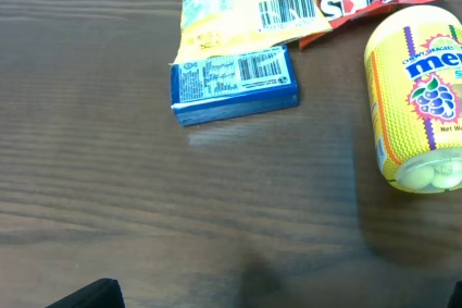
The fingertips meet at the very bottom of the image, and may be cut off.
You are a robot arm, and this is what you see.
In the end effector frame, the vertical misalignment between the approach axis and the yellow packet is 6.5 cm up.
The depth of the yellow packet is 23.5 cm.
Relative to the end effector, the blue Oreo pack falls on the left.
Aligning the TCP with the yellow packet requires a shift to the left.
To face the blue Oreo pack head-on, the arm should shift in its camera frame up.
